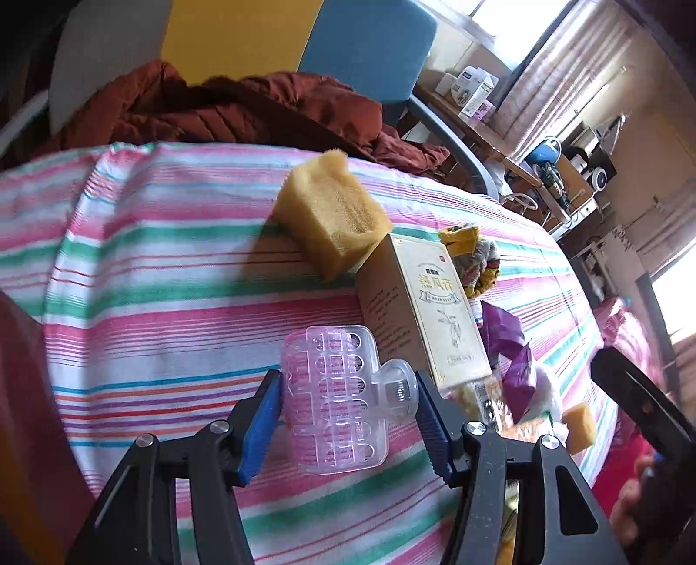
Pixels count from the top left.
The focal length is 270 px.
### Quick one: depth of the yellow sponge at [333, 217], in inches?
6.3 in

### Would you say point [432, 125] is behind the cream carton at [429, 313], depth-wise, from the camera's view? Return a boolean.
true

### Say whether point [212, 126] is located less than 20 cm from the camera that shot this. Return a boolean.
false

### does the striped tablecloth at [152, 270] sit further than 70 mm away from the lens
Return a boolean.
true

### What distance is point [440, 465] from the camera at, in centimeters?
7.1 cm

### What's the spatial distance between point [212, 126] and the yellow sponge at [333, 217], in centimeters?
24.1 cm

